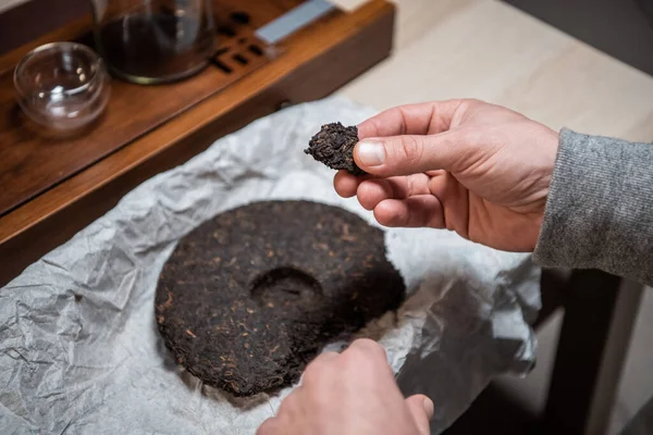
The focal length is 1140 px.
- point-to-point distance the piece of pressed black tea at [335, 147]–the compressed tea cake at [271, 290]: 4.7in
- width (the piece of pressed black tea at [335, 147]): 1.2in
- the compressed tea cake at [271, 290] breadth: 6.5in
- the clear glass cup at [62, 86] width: 2.9in
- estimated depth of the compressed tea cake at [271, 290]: 31.6in
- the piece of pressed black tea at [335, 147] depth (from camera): 29.6in
